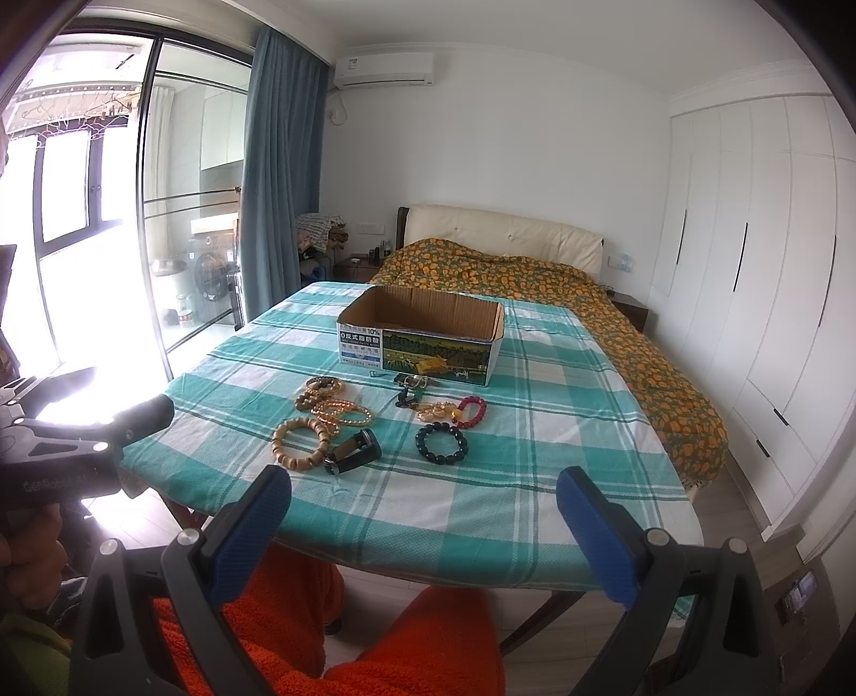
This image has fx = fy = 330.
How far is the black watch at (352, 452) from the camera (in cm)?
39.2
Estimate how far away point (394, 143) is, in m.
2.341
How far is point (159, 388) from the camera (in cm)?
157.0
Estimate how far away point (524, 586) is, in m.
0.282
